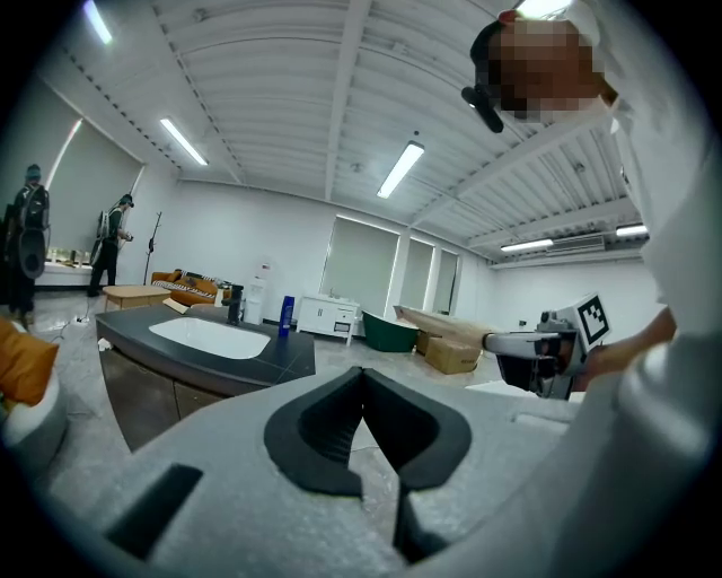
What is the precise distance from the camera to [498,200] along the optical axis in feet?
7.296

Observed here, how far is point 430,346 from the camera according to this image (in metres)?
2.924

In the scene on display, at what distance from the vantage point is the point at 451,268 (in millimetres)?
4359

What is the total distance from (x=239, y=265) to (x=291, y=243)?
1189mm

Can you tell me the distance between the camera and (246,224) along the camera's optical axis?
3063mm

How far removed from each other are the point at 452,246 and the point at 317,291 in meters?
3.736

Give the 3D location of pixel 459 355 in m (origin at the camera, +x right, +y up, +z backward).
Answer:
(1.625, -1.169, -2.499)

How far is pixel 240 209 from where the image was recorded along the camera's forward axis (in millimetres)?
3015

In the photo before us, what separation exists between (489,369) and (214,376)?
4127 millimetres

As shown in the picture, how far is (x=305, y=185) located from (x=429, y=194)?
8.074 feet

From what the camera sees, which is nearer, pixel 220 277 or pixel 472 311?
pixel 220 277

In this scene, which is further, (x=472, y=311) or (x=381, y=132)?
(x=472, y=311)

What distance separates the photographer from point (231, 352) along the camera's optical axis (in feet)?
1.531

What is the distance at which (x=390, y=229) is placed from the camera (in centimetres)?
388.9

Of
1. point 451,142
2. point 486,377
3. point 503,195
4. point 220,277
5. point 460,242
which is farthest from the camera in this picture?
point 460,242

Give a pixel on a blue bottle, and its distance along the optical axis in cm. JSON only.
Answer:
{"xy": [285, 316], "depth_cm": 73.3}

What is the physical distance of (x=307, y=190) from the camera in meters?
3.159

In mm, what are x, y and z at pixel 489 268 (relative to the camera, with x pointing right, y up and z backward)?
(3946, 534, -4575)
